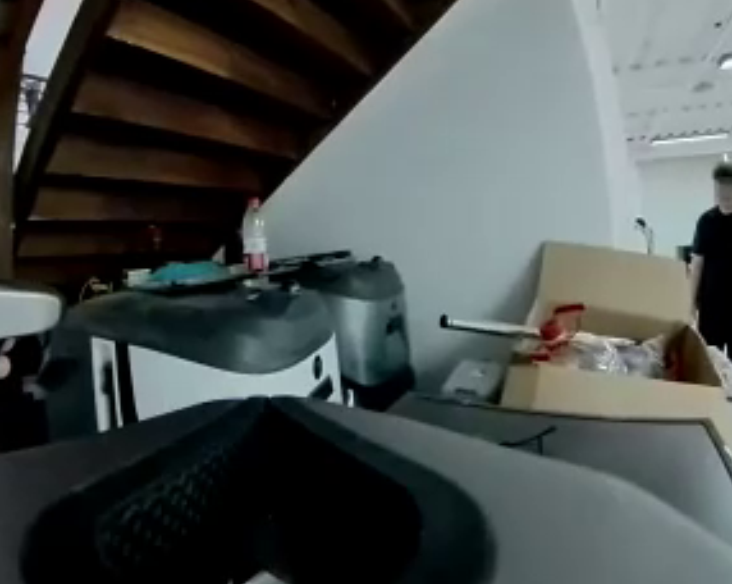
distance camera the spot at pixel (551, 195)
1.55m

How far into the scene is the spot at pixel (346, 229), counting from the camera?
1.90m

The spot at pixel (93, 370) and the spot at pixel (454, 78): which of them is farther from the lens?
the spot at pixel (454, 78)

